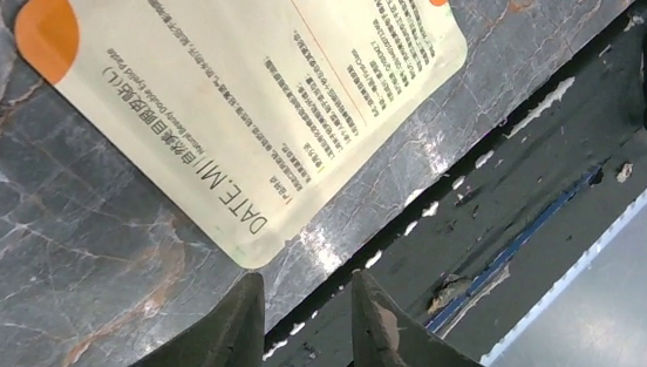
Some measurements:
What's the spatial distance between point (69, 310) and point (338, 80) (centimetres)?

10.7 centimetres.

Can you tell how far point (69, 310) is from the camera (centimetres)?

14.4 centimetres.

How far off is point (301, 130) from whoever took this picture (centimetres)?

16.3 centimetres.

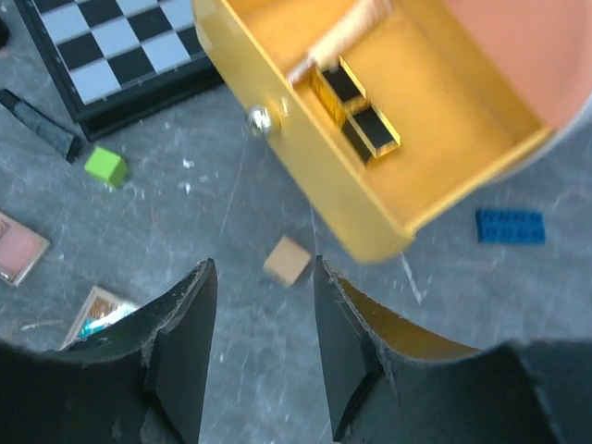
What's the spatial distance between point (118, 239) and point (149, 67) (centimetres)?

16.2 centimetres.

Can you tell how far point (135, 325) is from the camera (centimetres)?

8.3 centimetres.

How far off is point (149, 67) from whoever took this picture (centimetres)?

36.4 centimetres.

